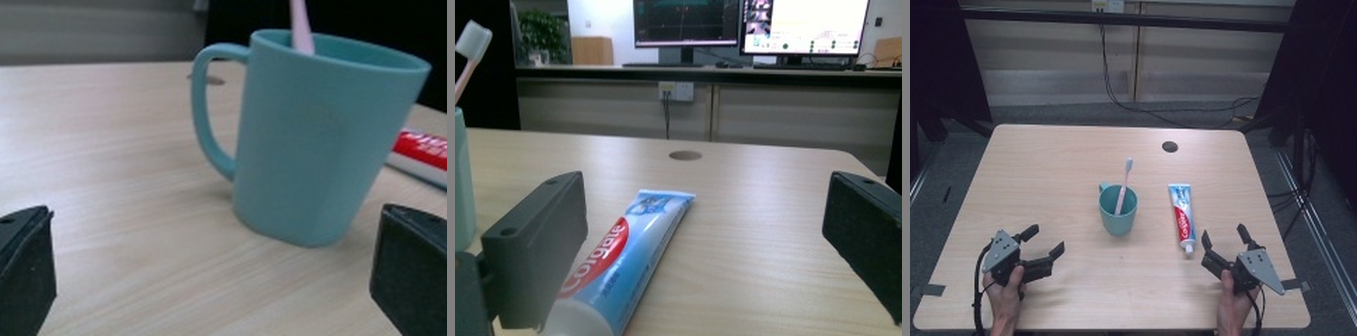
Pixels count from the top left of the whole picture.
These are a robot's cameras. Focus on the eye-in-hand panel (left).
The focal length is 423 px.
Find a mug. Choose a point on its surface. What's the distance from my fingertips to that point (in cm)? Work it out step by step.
Where the fingertips would meet: pixel (208, 230), depth ≈ 11.4 cm
Mug: pixel (311, 135), depth ≈ 19.8 cm
Forward = object depth - fingertip depth = 19.8 - 11.4 = 8.4 cm
Right of the fingertips ≈ 5.6 cm
Down from the fingertips ≈ -3.9 cm
Distance = sqrt(forward^2 + right^2 + down^2) = sqrt(8.4^2 + 5.6^2 + (-3.9)^2) = 10.8 cm
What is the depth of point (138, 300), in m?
0.184
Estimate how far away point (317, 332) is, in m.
0.181
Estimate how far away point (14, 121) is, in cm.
33.5
